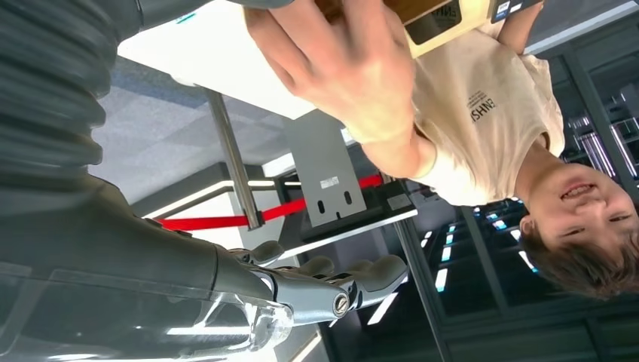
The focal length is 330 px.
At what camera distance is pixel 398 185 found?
1243 millimetres

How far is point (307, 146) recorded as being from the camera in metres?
1.178

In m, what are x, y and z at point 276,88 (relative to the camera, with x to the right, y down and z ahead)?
(-0.072, -0.161, 0.543)

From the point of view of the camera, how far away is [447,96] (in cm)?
64.1

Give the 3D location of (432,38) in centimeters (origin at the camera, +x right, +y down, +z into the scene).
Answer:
(19.0, -24.4, 53.8)

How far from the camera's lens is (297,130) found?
1.197 m

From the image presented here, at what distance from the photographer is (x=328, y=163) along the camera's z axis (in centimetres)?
115.3

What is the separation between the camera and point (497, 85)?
65.6cm

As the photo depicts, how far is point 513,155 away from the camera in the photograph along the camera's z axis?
644 mm

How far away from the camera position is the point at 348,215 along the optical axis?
1.105m

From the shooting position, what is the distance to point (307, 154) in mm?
1175

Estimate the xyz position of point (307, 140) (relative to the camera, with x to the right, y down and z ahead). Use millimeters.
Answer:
(-43, -161, 1183)
